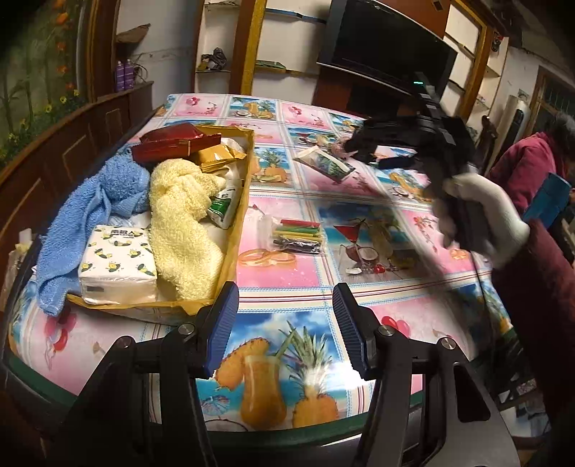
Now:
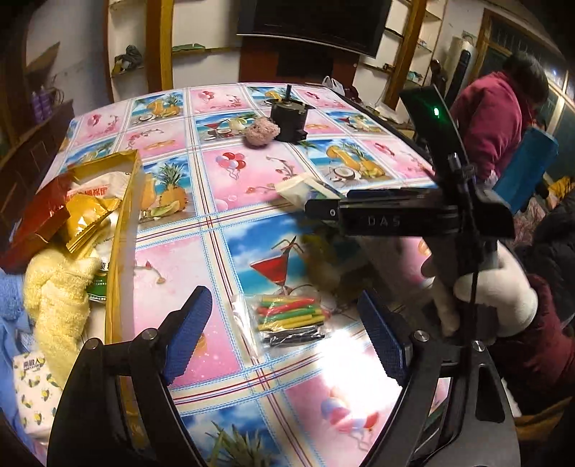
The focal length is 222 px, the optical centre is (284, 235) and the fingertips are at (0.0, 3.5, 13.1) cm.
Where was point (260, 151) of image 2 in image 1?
[341, 161]
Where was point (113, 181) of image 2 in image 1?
[232, 144]
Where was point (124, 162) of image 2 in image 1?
[239, 136]
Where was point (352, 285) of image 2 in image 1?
[401, 258]
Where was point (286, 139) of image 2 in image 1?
[360, 158]
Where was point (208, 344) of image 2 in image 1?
[298, 263]
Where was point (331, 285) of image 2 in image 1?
[387, 253]
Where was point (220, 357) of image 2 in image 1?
[305, 274]
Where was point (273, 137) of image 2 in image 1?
[350, 155]
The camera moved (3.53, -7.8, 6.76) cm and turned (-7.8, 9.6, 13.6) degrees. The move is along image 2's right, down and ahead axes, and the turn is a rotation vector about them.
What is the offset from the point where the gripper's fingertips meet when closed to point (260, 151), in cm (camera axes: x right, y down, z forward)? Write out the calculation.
Same point in image 1: (341, 161)
Lens distortion: small
Without the rotation = (341, 161) rotated by (7.8, -9.6, -13.6) degrees = (282, 120)
Disparity in y = 120 - 151 = -31 px
Pixels from centre = 120 - 235 = -115 px
Depth = (focal length * move down - pixels from centre * move ahead) / disparity = (222 * (-7.8) - (-115) * 6.76) / (-31) = (-1731.6 - (-777.4)) / (-31) = -954.2 / (-31) = 30.8 cm
Right of the camera ~ -3.5 cm
Down from the camera ~ -12.2 cm
From the fingertips = (right, down, depth) - fingertips = (-3.5, -12.2, 30.8) - (0.0, 3.5, 13.1) = (-3.5, -15.7, 17.7) cm
Between the fingers? no
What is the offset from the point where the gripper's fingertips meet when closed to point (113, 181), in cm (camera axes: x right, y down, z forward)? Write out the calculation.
Same point in image 1: (232, 144)
Lens distortion: too large to triangulate
Depth ~ 18.0 cm
Right of the camera ~ -18.3 cm
Down from the camera ~ -5.8 cm
From the fingertips = (right, down, depth) - fingertips = (-18.3, -5.8, 18.0) - (0.0, 3.5, 13.1) = (-18.3, -9.3, 4.9) cm
Between the fingers? no
